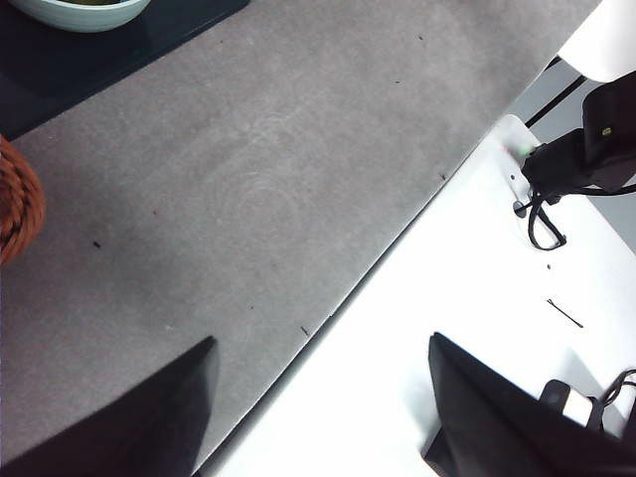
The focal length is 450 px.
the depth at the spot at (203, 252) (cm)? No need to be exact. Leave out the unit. 33
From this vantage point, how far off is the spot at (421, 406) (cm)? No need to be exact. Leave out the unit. 38
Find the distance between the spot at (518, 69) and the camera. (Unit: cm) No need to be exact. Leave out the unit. 55
